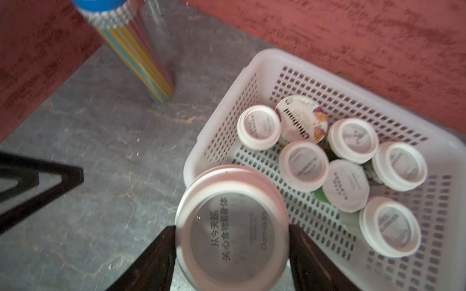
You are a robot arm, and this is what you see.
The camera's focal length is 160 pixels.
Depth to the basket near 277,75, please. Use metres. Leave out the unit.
0.307
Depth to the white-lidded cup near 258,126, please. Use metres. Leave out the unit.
0.270
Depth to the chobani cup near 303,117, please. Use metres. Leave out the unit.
0.297
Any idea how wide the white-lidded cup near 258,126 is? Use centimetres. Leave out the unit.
7.0
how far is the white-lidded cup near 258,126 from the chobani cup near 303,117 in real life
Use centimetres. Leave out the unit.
9.3
